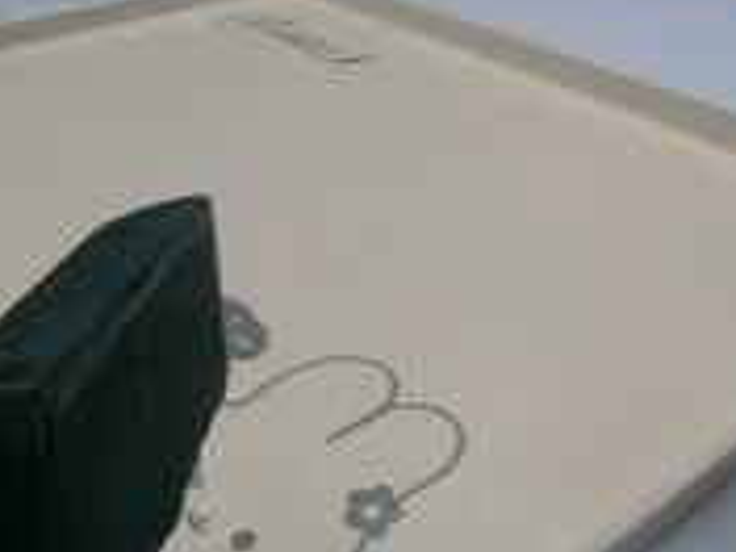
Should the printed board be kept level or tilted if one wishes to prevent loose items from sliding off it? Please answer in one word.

Level

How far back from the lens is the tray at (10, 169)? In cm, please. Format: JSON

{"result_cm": 31.6}

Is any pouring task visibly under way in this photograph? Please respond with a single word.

No

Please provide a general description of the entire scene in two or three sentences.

A cream-coloured, tray-like surface with a raised border fills most of the view, set against a pale bluish background. Its surface bears a grey line drawing of a rabbit-like character with a flower, along with some decorative lettering near the far corner. A dark green, angular object enters from the left and covers part of the drawing.

